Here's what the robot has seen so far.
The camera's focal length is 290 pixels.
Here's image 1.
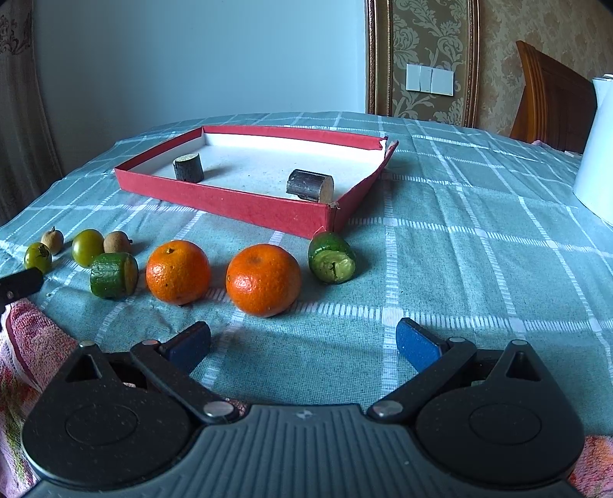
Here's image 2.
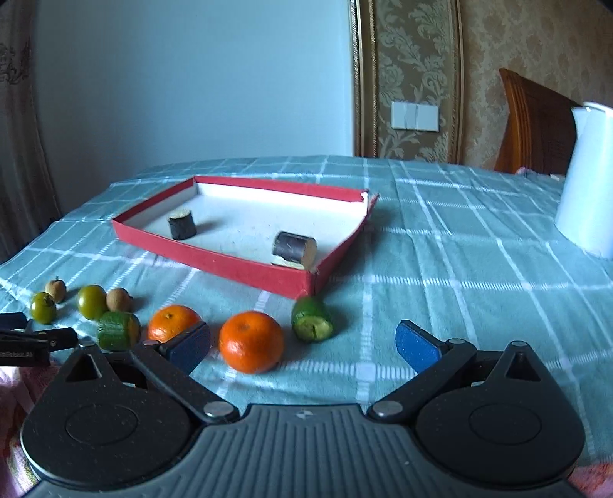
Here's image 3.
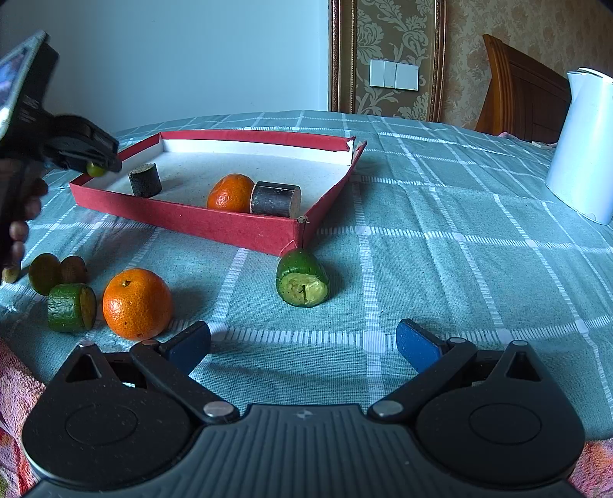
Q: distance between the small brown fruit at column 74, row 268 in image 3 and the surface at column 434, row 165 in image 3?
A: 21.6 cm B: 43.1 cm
B: 43.1 cm
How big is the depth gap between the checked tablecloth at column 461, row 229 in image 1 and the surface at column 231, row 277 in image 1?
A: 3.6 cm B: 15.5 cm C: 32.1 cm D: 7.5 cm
D: 7.5 cm
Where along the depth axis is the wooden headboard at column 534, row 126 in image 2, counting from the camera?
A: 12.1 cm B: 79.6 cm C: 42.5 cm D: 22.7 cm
B: 79.6 cm
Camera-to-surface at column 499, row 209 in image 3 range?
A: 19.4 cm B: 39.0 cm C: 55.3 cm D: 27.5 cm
D: 27.5 cm
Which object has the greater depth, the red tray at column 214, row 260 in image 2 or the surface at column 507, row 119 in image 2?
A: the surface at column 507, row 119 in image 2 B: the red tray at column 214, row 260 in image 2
A: the surface at column 507, row 119 in image 2
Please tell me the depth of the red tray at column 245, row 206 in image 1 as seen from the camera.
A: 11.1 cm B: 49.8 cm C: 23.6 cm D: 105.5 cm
C: 23.6 cm
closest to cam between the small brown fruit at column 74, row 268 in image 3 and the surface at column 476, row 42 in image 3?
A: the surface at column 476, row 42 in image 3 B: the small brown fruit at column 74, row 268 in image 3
B: the small brown fruit at column 74, row 268 in image 3
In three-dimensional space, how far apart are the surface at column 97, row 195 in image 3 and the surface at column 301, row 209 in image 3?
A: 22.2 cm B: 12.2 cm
A: 22.2 cm
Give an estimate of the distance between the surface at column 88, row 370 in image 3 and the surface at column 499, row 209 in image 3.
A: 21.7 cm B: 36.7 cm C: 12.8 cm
B: 36.7 cm
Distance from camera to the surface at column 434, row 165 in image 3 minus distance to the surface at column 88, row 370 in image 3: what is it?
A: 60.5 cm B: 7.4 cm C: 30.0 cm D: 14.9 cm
C: 30.0 cm
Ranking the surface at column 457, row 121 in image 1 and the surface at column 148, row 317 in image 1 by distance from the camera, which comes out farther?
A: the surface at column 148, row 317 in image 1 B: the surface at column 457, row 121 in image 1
B: the surface at column 457, row 121 in image 1
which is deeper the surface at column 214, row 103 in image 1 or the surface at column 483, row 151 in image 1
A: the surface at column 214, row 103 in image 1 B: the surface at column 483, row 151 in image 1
A: the surface at column 214, row 103 in image 1
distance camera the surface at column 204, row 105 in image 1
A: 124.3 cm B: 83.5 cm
B: 83.5 cm
